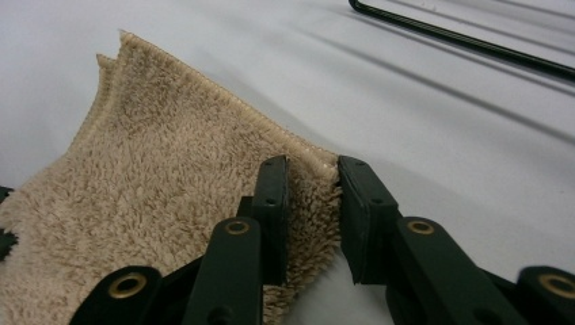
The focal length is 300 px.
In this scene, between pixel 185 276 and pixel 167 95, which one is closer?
pixel 185 276

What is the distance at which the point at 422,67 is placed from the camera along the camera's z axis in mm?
131

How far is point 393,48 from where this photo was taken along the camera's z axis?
0.140 metres

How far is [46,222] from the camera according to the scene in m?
0.107

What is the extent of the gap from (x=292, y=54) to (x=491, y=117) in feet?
0.310

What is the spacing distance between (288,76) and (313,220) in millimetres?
84

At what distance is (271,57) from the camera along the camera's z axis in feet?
0.512

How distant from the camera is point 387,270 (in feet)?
0.227

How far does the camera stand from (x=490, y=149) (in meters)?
0.109

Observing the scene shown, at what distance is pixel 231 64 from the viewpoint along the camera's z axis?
0.529ft

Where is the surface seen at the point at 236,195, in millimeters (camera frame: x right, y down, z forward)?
(-17, 11, 98)

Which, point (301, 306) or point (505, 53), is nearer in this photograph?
point (301, 306)

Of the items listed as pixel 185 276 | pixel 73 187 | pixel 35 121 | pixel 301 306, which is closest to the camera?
pixel 185 276

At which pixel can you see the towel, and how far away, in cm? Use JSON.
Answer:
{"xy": [155, 168], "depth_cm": 11.4}

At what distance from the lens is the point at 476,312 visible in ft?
0.142

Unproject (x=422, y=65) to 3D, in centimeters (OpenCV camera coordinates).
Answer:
(6.1, -4.3, 13.2)

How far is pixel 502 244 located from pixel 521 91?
63mm

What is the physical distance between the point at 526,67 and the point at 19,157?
0.259 m
